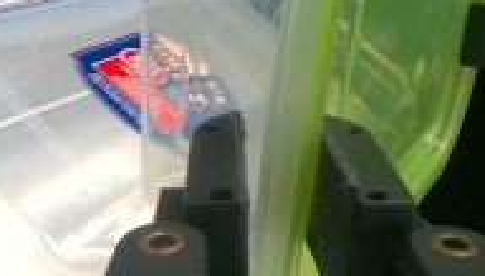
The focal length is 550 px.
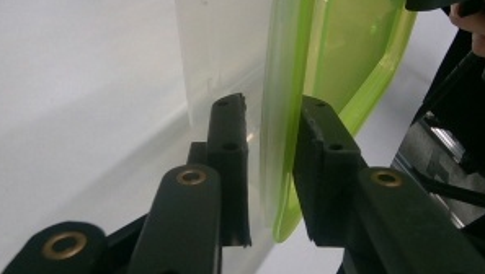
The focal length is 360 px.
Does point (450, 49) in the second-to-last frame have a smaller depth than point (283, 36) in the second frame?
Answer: no
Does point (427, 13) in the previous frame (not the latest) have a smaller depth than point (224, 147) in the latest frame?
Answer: no
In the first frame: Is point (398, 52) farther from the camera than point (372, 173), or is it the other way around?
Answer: point (398, 52)
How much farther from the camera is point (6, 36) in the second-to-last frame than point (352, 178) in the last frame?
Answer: 9.8 cm
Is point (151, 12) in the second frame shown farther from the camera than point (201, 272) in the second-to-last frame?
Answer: yes
